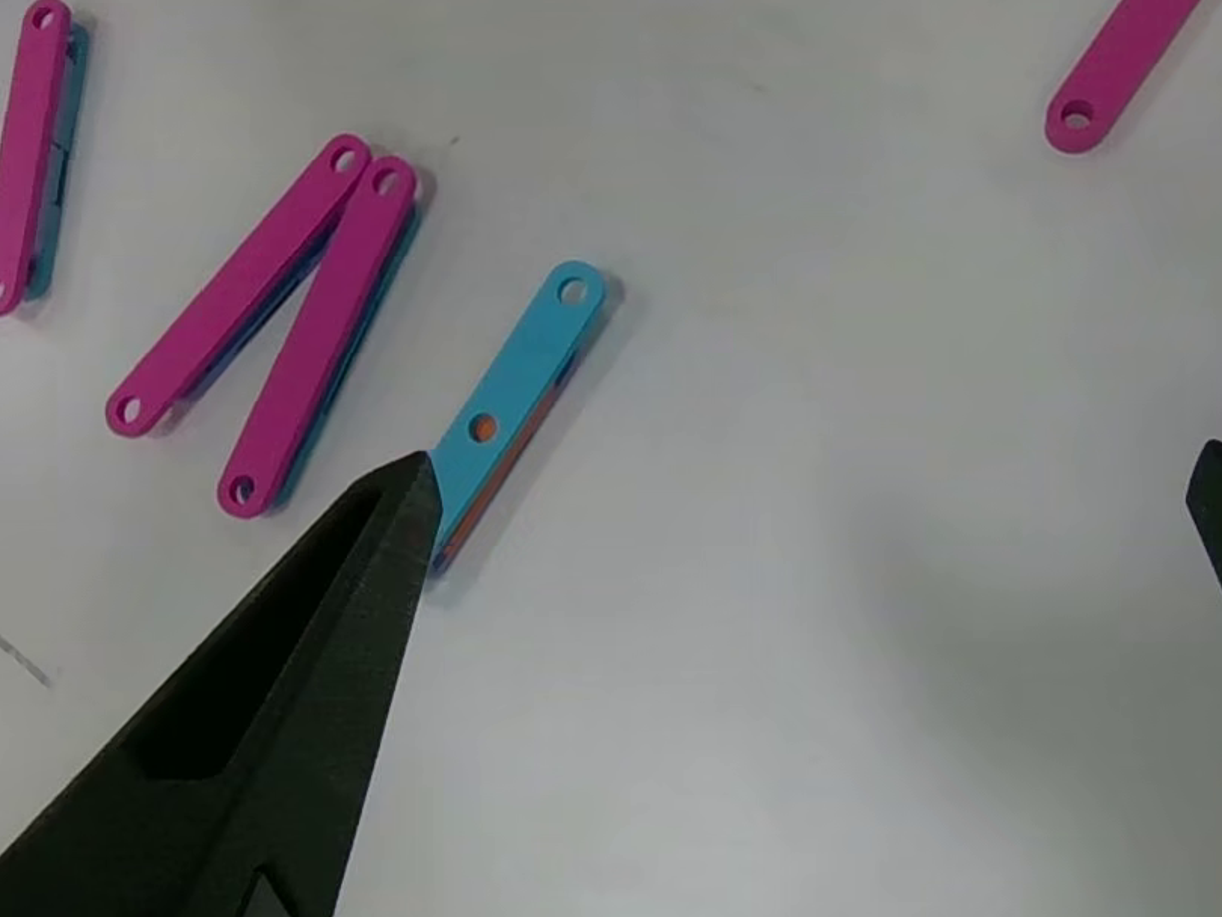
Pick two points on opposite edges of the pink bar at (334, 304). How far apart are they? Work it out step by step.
True span: about 12.8 cm
Opposite edges: (236, 515), (402, 161)
Span in the image = sqrt((402 - 236)^2 + (515 - 161)^2) = 391 px
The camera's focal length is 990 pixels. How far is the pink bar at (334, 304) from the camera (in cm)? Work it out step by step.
Depth = focal length * true span / span in the image = 990 * 12.8 / 391 = 32.4 cm
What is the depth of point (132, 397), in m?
0.331
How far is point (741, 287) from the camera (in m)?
0.302
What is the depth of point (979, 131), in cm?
29.6
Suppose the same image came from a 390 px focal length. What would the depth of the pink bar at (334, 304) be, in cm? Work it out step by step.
Depth = focal length * true span / span in the image = 390 * 12.8 / 391 = 12.8 cm
